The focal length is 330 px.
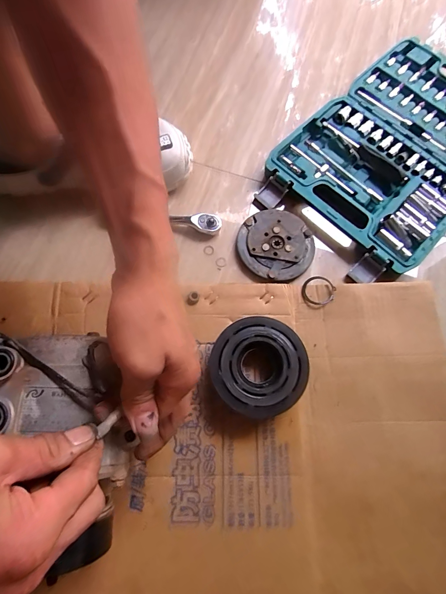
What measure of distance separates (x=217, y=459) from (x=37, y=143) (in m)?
0.39

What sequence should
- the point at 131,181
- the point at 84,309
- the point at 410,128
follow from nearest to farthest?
the point at 131,181, the point at 84,309, the point at 410,128

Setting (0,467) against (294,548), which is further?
(294,548)

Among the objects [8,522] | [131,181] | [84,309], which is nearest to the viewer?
[8,522]

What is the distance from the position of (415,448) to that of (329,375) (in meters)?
0.11

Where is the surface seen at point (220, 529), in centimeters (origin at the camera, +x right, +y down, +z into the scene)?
(-0.2, 22.8, 32.1)

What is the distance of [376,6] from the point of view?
59.3 cm

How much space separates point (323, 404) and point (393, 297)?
15.3 centimetres

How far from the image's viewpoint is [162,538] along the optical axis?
0.32 meters

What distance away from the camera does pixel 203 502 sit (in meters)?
0.33

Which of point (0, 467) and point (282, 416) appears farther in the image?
point (282, 416)

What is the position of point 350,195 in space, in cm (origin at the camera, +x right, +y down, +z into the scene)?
(17.1, -13.7, 44.2)

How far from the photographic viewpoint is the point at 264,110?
0.51 meters

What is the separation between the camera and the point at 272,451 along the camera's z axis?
0.35m

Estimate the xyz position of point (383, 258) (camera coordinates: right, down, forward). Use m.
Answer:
(0.200, -0.048, 0.408)

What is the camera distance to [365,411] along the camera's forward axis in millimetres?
355

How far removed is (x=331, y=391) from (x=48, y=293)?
1.140 feet

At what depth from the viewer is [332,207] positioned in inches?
16.90

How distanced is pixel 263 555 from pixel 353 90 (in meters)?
0.61

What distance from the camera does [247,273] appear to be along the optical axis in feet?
1.36

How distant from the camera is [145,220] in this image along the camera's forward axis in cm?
21.8

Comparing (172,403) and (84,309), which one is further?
(84,309)

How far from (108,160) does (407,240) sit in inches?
14.69
